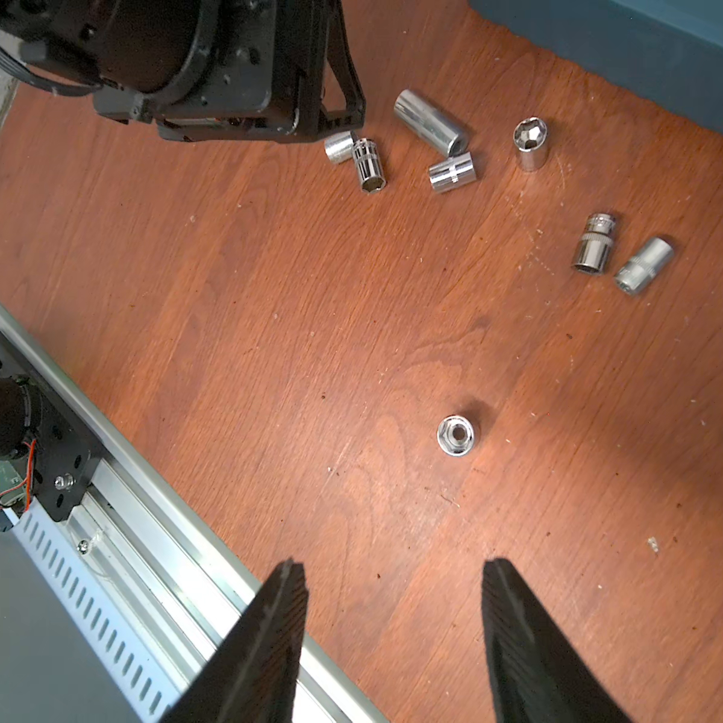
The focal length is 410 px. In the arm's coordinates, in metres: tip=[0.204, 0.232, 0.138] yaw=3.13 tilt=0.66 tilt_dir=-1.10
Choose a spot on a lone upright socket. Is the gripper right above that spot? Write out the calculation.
Lone upright socket: pixel (455, 434)
Spot straight below the gripper: (485, 486)
Error right in the picture ≈ -0.013 m
Error up in the picture ≈ 0.026 m
Picture right, in the arm's axes = (cos(yaw), sin(yaw)) = (cos(3.13), sin(3.13)) = (-1.000, 0.012)
Picture up, in the arm's axes = (-sin(yaw), cos(yaw)) = (-0.012, -1.000)
Move = error right * picture right + error up * picture up = -0.013 * (-1.000, 0.012) + 0.026 * (-0.012, -1.000) = (0.013, -0.026) m
Target = tip + move = (0.204, 0.232) + (0.013, -0.026) = (0.217, 0.206) m
Distance to move = sqrt(0.013^2 + (-0.026)^2) = 0.029 m
Lined up (within 0.02 m)? 0.029 >= 0.02, so no
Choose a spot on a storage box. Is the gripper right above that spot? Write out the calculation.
Storage box: pixel (713, 75)
Spot straight below the gripper: (485, 486)
Error right in the picture ≈ 0.096 m
Error up in the picture ≈ 0.157 m
Picture right, in the arm's axes = (cos(yaw), sin(yaw)) = (cos(3.13), sin(3.13)) = (-1.000, 0.012)
Picture up, in the arm's axes = (-sin(yaw), cos(yaw)) = (-0.012, -1.000)
Move = error right * picture right + error up * picture up = 0.096 * (-1.000, 0.012) + 0.157 * (-0.012, -1.000) = (-0.098, -0.156) m
Target = tip + move = (0.204, 0.232) + (-0.098, -0.156) = (0.106, 0.076) m
Distance to move = sqrt((-0.098)^2 + (-0.156)^2) = 0.184 m
Lined up (within 0.02 m)? 0.184 >= 0.02, so no
